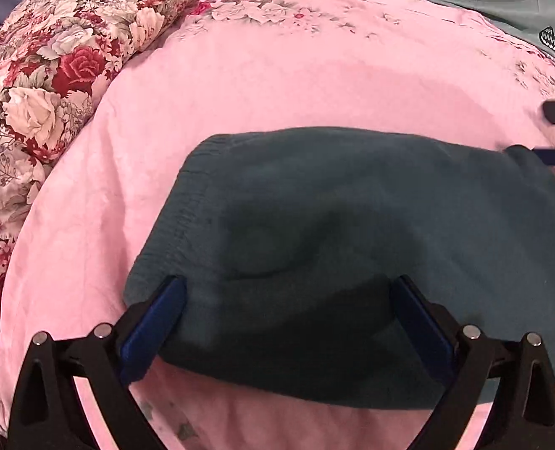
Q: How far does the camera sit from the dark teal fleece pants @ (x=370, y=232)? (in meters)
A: Maybe 0.117 m.
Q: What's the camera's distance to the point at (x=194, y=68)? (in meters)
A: Around 0.231 m.
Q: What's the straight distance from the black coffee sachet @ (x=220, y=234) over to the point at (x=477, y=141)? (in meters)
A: This photo doesn't show any black coffee sachet.
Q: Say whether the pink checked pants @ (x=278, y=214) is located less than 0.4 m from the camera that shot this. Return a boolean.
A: I'd need a view that shows the pink checked pants, and this one doesn't.
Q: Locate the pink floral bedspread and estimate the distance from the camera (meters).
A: (x=328, y=85), 0.201 m
